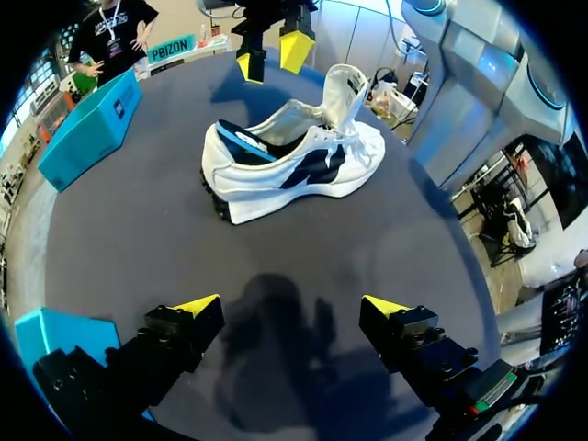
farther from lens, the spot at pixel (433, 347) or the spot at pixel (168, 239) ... The spot at pixel (168, 239).
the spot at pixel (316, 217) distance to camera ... 10.6 inches.
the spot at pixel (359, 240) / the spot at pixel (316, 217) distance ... 2.7 inches.
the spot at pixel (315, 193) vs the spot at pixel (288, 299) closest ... The spot at pixel (288, 299).
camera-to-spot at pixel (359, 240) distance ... 10.2 inches.
